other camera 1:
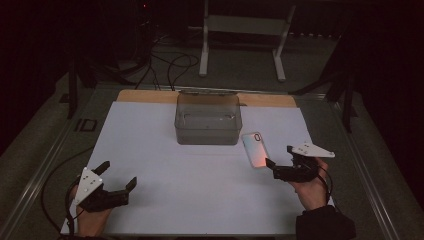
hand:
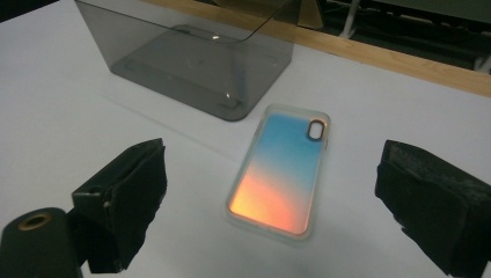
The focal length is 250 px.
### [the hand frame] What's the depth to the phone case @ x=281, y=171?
0.248 meters

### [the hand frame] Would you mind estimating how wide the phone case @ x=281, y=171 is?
0.074 meters

